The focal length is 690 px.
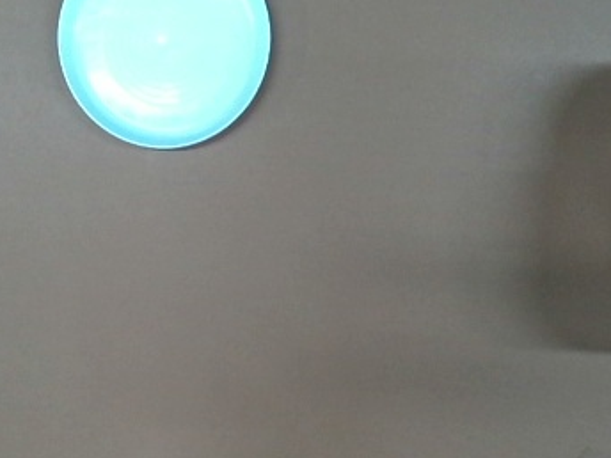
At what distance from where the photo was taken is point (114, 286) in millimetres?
634

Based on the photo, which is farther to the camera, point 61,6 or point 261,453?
point 261,453

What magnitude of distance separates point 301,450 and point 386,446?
82 mm

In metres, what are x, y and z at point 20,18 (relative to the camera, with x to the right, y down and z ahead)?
(-0.257, -0.190, 0.606)

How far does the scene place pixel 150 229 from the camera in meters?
0.632

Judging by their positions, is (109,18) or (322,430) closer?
(109,18)

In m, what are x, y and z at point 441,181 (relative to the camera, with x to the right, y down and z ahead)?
(0.120, -0.041, 0.646)

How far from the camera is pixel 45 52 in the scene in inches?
24.04

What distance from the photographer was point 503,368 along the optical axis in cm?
66.7

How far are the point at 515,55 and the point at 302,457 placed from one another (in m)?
0.417

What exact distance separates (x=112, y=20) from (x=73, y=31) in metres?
0.036

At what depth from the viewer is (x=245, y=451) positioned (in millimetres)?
657

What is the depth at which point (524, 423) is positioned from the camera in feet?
2.209

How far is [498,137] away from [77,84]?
37.9 centimetres

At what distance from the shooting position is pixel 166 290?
63.8 cm

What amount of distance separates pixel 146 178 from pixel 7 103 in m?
0.145

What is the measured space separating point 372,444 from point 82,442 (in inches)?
11.17

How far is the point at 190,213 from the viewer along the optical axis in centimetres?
63.3

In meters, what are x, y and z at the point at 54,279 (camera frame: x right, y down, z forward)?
(-0.239, 0.048, 0.629)

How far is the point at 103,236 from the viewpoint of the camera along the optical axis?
62.9 centimetres
